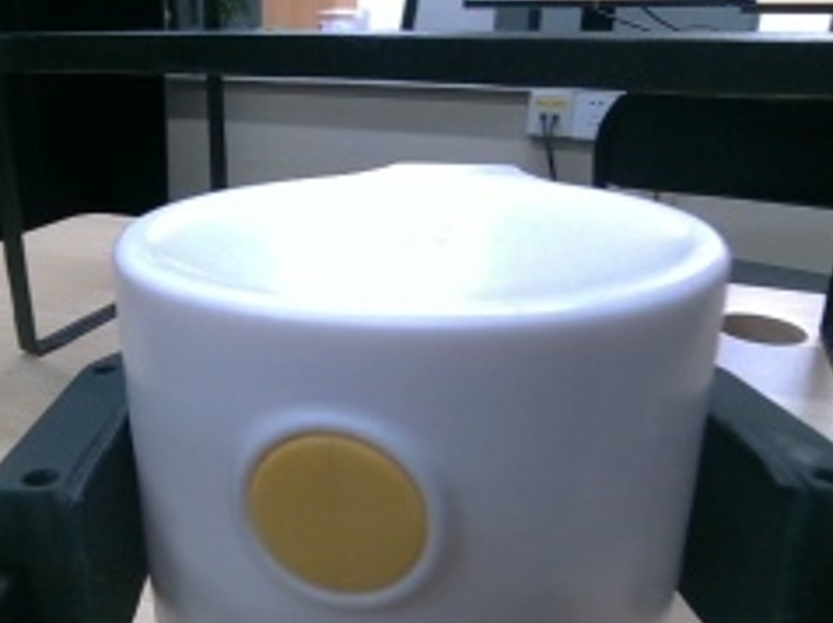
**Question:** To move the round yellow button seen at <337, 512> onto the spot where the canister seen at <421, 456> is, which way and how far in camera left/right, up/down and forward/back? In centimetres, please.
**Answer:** 0.6 cm to the right, 0.5 cm up, 0.3 cm back

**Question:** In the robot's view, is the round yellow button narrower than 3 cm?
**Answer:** yep

